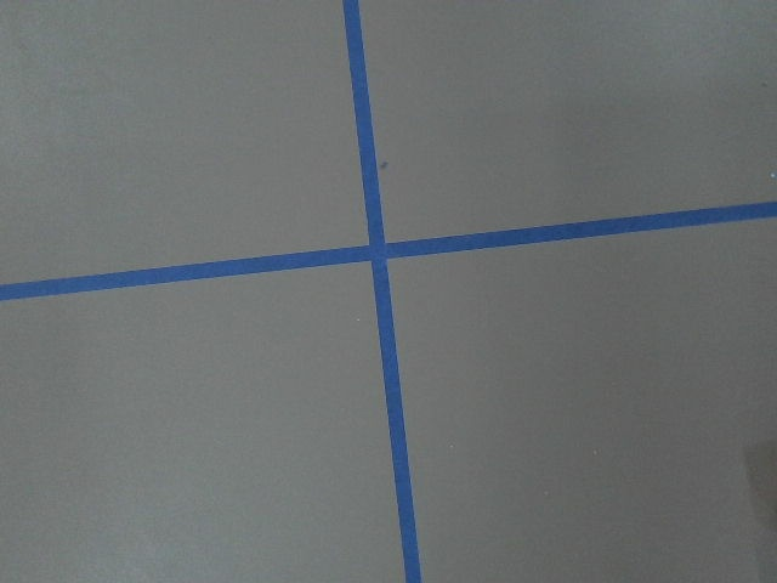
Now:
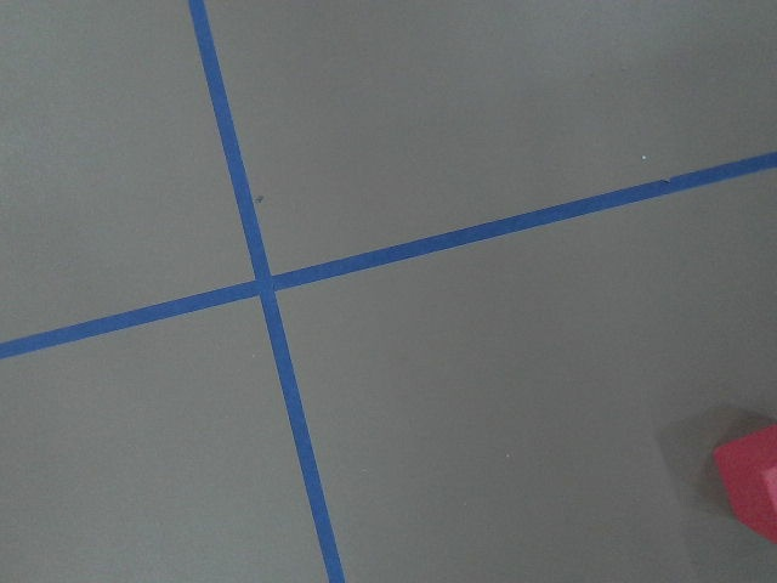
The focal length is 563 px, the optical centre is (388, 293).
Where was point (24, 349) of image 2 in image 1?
[133, 283]
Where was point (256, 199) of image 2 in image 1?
[380, 165]
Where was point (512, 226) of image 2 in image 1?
[632, 226]
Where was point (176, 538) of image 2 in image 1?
[258, 488]
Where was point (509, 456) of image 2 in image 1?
[596, 453]
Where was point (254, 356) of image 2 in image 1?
[358, 320]
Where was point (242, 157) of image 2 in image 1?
[372, 121]
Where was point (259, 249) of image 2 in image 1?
[377, 215]
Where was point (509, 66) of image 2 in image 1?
[651, 65]
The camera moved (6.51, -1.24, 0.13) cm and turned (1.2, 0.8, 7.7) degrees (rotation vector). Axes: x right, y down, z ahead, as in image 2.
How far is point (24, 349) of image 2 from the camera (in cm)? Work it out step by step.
Match in image 1: (133, 283)
Lens distortion: small
Corrected for the turn = (133, 283) rotated by (-1.2, -0.8, -7.7) degrees = (125, 330)
Disparity in x = 125 - 24 = 101 px
Pixels from centre = 125 - 388 = -263 px
Depth = (focal length * move right - pixels from centre * move ahead) / disparity = (563 * 6.51 - (-263) * 0.13) / 101 = (3665.13 - (-34.19)) / 101 = 3699.32 / 101 = 36.6 cm
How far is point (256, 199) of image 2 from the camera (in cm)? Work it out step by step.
Match in image 1: (380, 165)
Lens distortion: small
Corrected for the turn = (380, 165) rotated by (-1.2, -0.8, -7.7) degrees = (356, 180)
Disparity in x = 356 - 256 = 100 px
Pixels from centre = 356 - 388 = -32 px
Depth = (focal length * move right - pixels from centre * move ahead) / disparity = (563 * 6.51 - (-32) * 0.13) / 100 = (3665.13 - (-4.16)) / 100 = 3669.29 / 100 = 36.7 cm
